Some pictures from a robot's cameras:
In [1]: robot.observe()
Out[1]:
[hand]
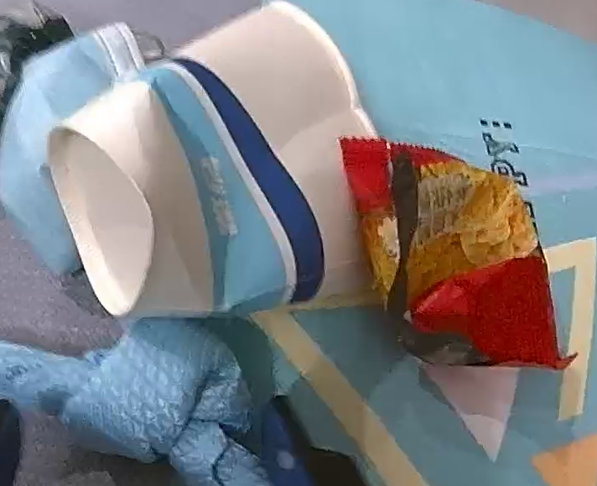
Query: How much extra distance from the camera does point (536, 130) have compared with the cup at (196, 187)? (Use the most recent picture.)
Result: It's 4.7 inches deeper.
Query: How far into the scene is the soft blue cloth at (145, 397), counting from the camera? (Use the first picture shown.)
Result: I'd say 4.7 inches.
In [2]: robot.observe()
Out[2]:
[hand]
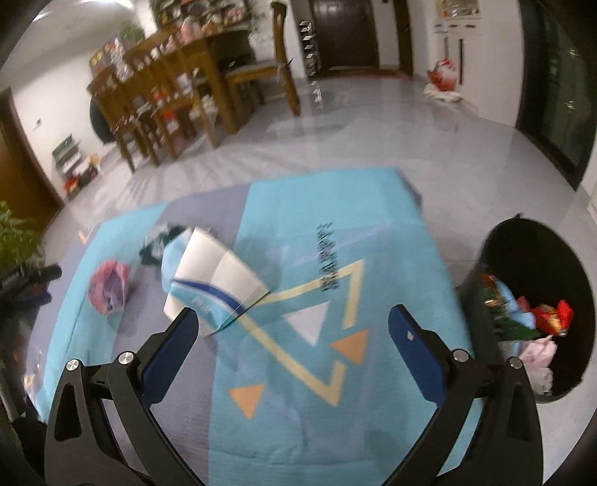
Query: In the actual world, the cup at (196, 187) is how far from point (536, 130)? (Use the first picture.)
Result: Just about 7.4 inches.
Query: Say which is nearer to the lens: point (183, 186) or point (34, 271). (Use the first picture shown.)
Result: Point (183, 186) is nearer.
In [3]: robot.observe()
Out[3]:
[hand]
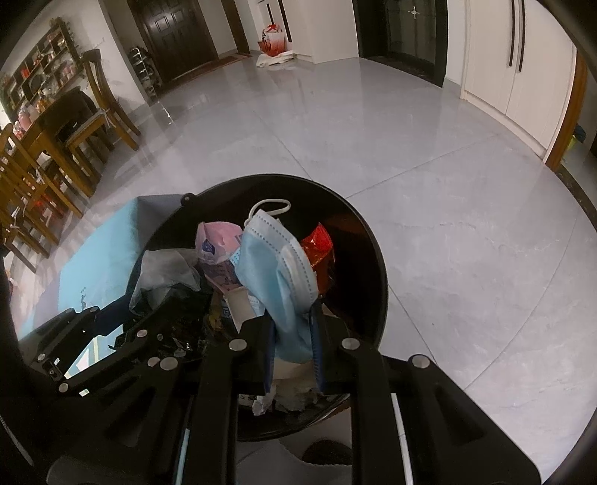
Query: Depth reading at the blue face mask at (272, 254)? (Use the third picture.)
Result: Estimated at 4.6 inches.
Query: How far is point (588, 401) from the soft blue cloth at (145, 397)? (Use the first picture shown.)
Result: Roughly 5.8 inches in a straight line.
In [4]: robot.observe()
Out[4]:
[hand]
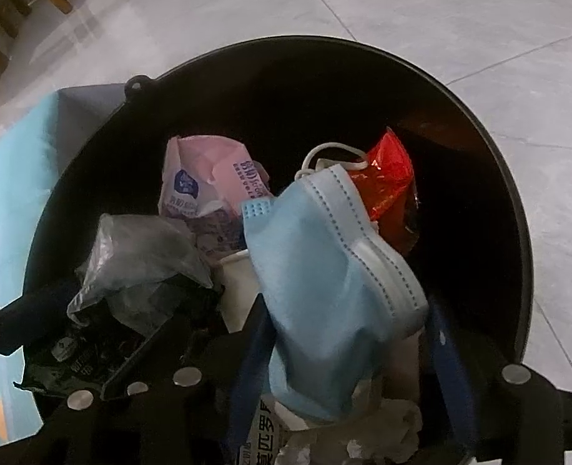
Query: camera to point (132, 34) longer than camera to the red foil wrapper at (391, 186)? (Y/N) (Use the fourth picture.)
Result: Y
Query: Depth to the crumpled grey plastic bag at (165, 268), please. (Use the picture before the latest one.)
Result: Estimated at 6.0 inches.
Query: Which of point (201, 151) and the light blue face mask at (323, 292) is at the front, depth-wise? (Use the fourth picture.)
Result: The light blue face mask at (323, 292), I think.
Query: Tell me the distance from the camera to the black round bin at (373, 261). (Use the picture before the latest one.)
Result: Estimated at 6.3 inches.
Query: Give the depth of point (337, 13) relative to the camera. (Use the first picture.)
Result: Roughly 10.4 inches from the viewpoint.
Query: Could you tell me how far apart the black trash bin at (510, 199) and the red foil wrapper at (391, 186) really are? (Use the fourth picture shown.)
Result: roughly 3.3 inches
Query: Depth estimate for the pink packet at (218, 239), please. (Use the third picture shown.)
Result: Roughly 9.0 inches from the viewpoint.
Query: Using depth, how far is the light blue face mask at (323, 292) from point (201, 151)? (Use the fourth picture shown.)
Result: Close to 4.7 inches.
